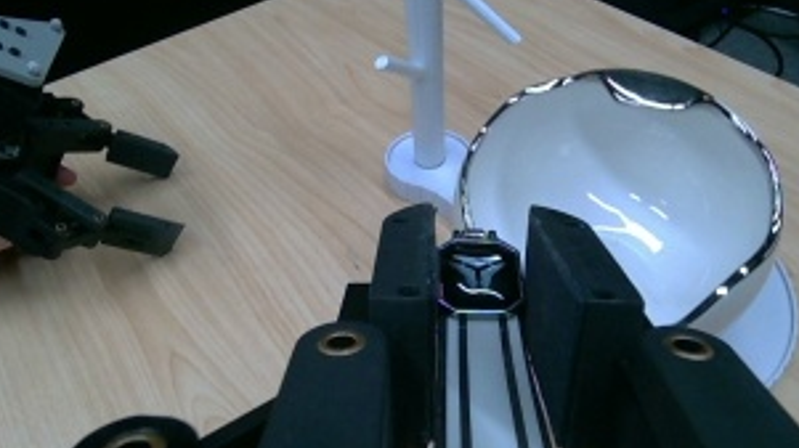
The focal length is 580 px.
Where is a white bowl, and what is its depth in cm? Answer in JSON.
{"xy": [654, 184], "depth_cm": 29.2}
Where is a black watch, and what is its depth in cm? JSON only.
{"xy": [476, 279], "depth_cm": 11.3}
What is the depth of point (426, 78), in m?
0.322
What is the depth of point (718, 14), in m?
1.584
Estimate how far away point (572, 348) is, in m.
0.077
